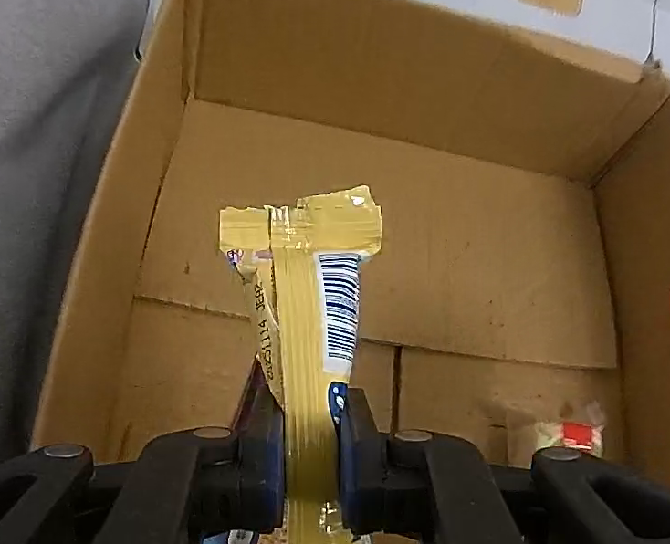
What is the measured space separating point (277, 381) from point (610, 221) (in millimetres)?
319

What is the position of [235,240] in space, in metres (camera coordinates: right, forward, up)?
(-0.023, 0.158, 0.007)

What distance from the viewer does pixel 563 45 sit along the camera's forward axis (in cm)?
33.5

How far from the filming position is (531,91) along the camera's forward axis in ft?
1.174

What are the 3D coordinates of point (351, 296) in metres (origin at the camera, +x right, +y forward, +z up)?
(0.004, 0.151, -0.005)

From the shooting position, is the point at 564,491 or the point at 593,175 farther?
the point at 593,175

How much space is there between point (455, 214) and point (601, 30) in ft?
0.814

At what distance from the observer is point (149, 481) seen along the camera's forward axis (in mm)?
85

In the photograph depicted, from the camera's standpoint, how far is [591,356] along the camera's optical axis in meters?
0.359

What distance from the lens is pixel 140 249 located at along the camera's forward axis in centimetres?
31.8

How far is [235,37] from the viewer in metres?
0.343

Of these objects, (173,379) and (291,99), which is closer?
(173,379)

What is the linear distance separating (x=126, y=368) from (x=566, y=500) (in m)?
0.258

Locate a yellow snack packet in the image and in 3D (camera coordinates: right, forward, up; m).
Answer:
(309, 323), at (-0.005, 0.145, -0.011)

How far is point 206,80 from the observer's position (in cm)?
37.0

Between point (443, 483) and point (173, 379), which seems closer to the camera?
point (443, 483)

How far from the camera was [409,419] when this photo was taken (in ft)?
1.074

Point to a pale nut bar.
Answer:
[577, 440]

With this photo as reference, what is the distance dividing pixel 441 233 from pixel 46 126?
0.718ft
